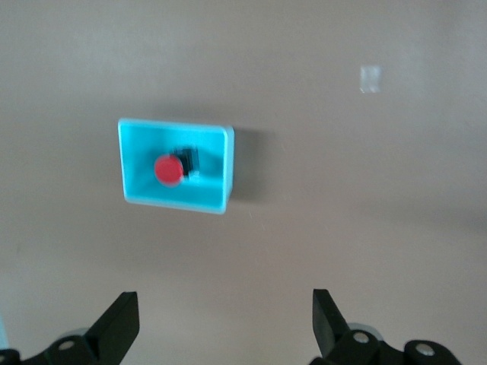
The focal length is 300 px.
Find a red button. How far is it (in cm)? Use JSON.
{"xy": [168, 167], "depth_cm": 36.9}
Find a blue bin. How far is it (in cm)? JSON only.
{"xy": [146, 140], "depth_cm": 42.0}
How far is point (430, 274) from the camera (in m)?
0.433
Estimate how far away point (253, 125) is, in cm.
41.1
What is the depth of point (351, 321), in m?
0.484
